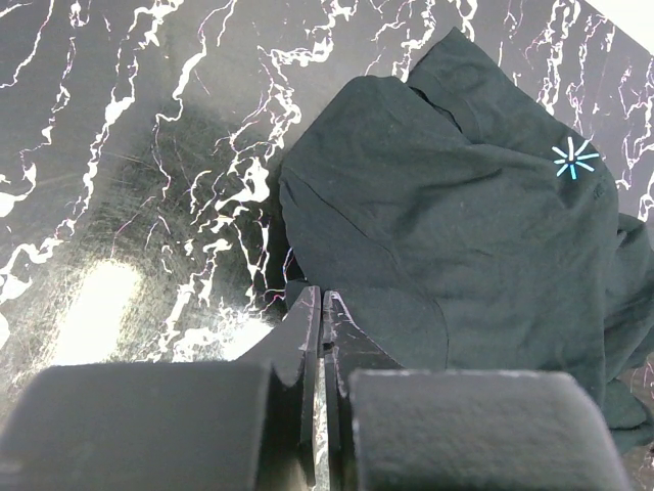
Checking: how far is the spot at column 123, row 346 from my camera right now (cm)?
Roughly 31.0 centimetres.
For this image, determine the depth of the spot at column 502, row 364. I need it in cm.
Its depth is about 40.9 centimetres.
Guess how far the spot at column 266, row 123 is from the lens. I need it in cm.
I'd estimate 36.0 centimetres.
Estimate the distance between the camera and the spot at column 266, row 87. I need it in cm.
36.3 centimetres.
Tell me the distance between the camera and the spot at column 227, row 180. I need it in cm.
Approximately 34.5 centimetres.
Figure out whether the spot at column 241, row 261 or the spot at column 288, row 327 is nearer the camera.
The closer one is the spot at column 288, row 327.
